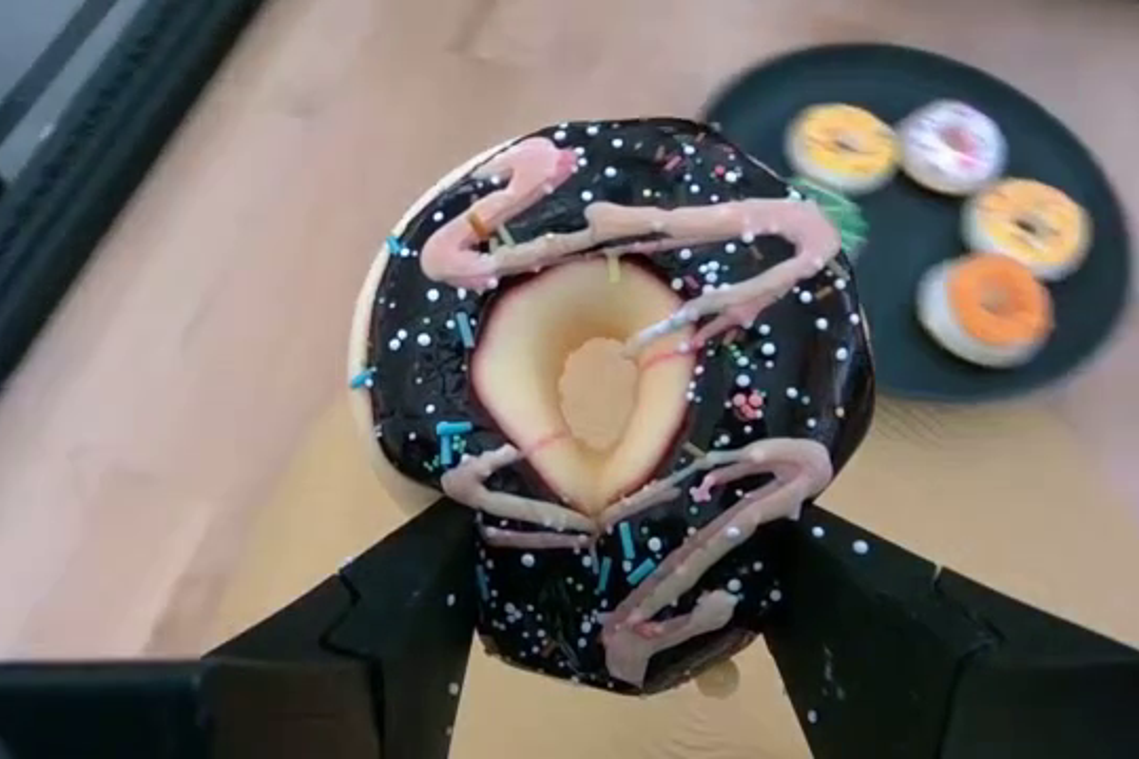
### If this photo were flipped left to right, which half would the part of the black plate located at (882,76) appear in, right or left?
left

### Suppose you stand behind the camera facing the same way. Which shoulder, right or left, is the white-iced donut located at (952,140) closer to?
right

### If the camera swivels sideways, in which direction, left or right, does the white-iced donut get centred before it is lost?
right

